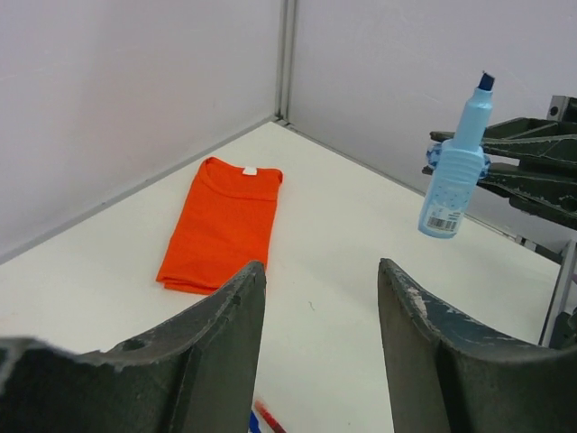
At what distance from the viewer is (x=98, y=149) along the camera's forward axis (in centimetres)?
67.2

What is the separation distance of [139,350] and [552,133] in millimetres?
247

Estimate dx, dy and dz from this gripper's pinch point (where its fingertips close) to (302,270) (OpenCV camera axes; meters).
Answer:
(0.011, 0.067, 0.477)

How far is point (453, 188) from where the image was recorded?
164 mm

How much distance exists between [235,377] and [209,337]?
0.024 m

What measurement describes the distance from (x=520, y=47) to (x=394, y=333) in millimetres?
700

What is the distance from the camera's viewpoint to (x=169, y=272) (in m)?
0.582

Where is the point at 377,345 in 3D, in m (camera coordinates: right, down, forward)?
(0.125, 0.182, 0.535)

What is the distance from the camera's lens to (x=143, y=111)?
2.313 ft

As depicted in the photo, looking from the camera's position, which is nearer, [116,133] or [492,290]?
[492,290]

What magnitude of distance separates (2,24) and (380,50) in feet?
1.987

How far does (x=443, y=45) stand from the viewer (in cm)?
69.4

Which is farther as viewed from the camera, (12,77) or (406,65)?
(406,65)

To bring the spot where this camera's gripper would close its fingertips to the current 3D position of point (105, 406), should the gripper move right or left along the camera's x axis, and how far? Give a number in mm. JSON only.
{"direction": "left", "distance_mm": 35}

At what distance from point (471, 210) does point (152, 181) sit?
0.660 meters

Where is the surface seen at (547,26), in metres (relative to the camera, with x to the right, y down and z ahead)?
(0.412, -0.302, 0.577)

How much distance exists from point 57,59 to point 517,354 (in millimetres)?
654

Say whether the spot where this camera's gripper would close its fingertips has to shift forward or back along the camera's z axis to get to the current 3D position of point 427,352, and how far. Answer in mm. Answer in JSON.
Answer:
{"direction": "back", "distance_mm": 77}

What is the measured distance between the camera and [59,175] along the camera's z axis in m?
0.640

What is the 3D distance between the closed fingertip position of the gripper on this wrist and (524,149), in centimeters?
13.3

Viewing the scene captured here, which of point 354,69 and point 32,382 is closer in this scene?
point 32,382

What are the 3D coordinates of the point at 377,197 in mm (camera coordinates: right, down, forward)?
(180, -39, 773)

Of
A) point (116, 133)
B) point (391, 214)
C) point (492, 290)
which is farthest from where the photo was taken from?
point (391, 214)

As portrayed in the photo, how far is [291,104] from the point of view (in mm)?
997

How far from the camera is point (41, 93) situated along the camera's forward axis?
0.565 metres

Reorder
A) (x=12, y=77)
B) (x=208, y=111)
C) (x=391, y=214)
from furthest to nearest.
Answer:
(x=208, y=111) → (x=391, y=214) → (x=12, y=77)

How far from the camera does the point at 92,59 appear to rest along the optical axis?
1.947ft
